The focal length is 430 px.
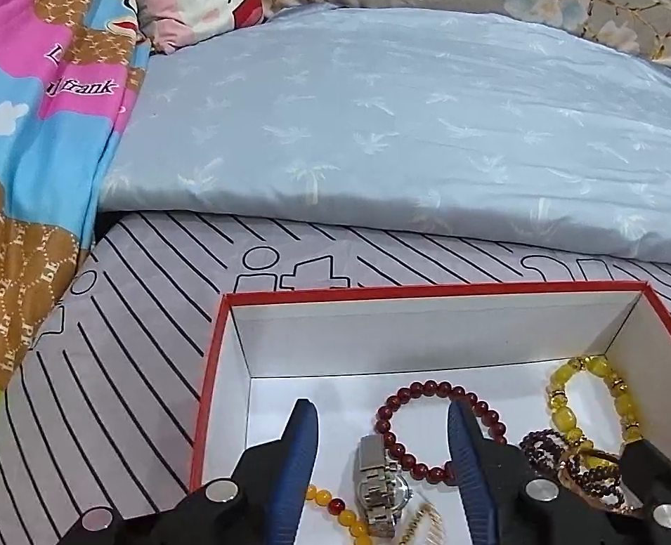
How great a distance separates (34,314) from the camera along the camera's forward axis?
281 millimetres

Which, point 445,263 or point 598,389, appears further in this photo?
point 445,263

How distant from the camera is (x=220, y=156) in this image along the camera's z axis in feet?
1.161

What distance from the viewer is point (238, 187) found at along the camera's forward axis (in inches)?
12.78

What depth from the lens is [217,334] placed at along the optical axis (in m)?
0.179

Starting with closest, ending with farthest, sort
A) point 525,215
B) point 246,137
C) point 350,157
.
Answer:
point 525,215
point 350,157
point 246,137

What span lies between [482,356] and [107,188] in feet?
1.062

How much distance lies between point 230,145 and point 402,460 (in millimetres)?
298

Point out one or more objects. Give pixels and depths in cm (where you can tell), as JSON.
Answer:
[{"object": "dark red bead bracelet", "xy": [432, 390]}, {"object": "pale blue quilt", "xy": [451, 135], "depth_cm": 39.3}, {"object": "red-rimmed box", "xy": [648, 300], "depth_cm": 19.6}, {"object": "silver watch", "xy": [381, 483], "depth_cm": 17.7}]

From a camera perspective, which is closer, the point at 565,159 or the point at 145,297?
the point at 145,297

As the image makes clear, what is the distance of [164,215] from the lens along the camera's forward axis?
13.85 inches

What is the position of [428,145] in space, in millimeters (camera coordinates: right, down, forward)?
(82, -115, 373)

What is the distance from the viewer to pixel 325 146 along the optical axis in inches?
14.42

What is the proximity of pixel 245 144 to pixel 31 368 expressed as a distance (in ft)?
0.835

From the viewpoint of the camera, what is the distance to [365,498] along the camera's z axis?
173 mm

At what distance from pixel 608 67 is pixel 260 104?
0.775 meters

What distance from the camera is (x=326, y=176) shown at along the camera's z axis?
32.9cm

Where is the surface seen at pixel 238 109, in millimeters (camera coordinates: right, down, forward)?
(-106, -173, 432)
